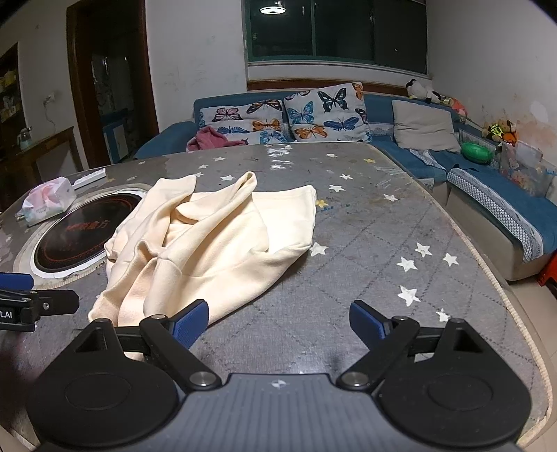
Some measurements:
1. Of the surface at (497, 233) and the surface at (201, 408), which is a longer way from the camera?
the surface at (497, 233)
2. For this photo, is the surface at (462, 162) or the surface at (371, 139) closer to the camera?
the surface at (462, 162)
3. Distance, the surface at (124, 99) to the surface at (497, 233)? A rough figure will do. Don't use digits.
four hundred forty centimetres
